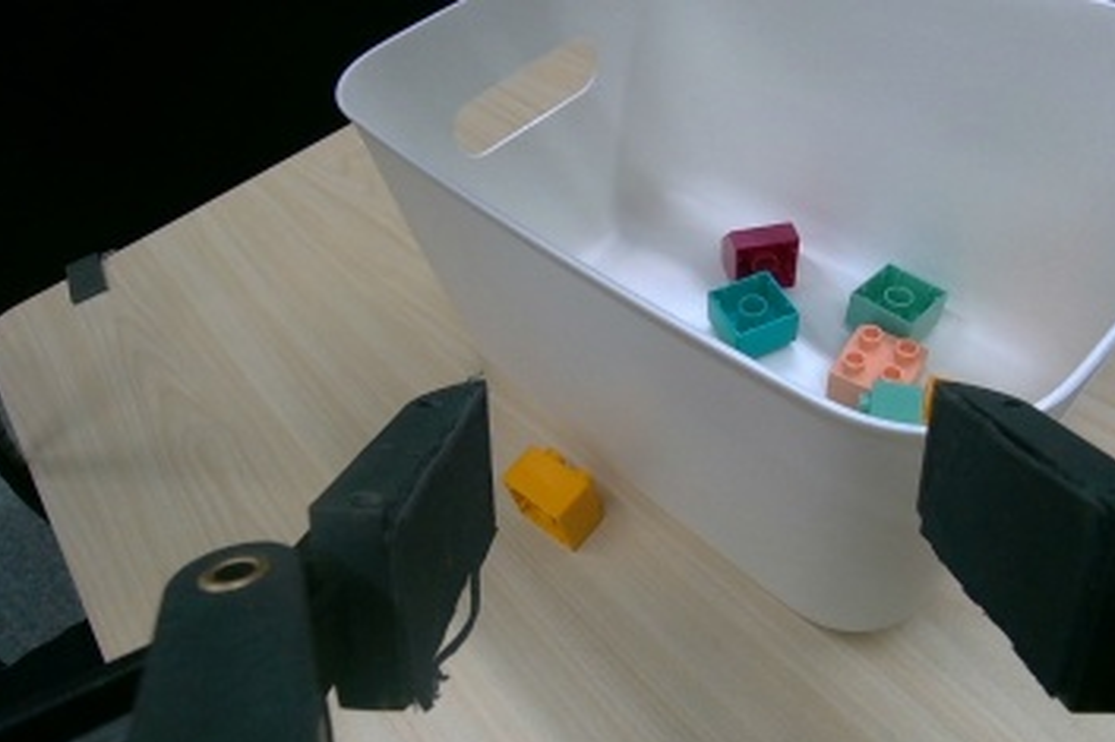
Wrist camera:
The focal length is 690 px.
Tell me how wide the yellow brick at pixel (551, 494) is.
about 4.1 centimeters
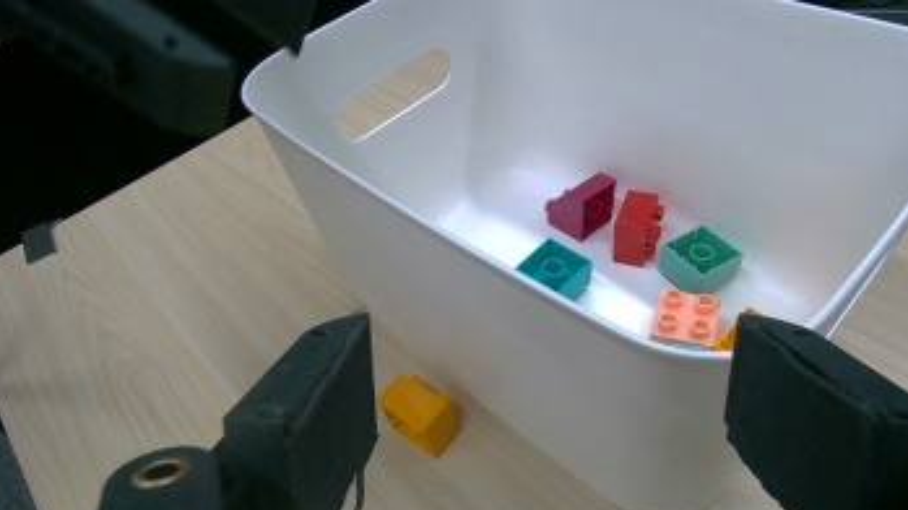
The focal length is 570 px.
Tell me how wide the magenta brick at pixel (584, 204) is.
about 4.2 centimeters
